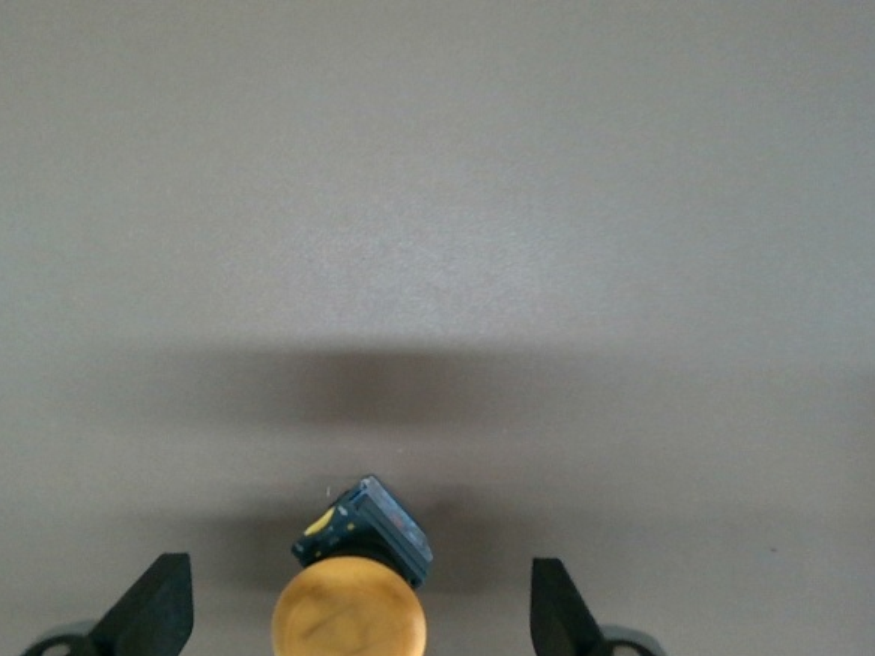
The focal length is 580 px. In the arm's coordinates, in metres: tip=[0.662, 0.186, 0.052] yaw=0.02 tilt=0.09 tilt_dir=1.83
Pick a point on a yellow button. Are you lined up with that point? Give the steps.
Yellow button: pixel (352, 605)
Where the gripper would land: (367, 572)
Offset right in the image ~ -0.002 m
Offset up in the image ~ 0.001 m
Image right, in the arm's axes = (cos(yaw), sin(yaw)) = (cos(0.02), sin(0.02)) = (1.000, 0.020)
Image up, in the arm's axes = (-sin(yaw), cos(yaw)) = (-0.020, 1.000)
Move = offset right * image right + offset up * image up = -0.002 * (1.000, 0.020) + 0.001 * (-0.020, 1.000) = (-0.002, 0.001) m
Target = tip + move = (0.662, 0.186) + (-0.002, 0.001) = (0.660, 0.187) m
Length of the move = sqrt((-0.002)**2 + 0.001**2) = 0.002 m
Lined up (within 0.02 m)? 0.002 < 0.02, so yes
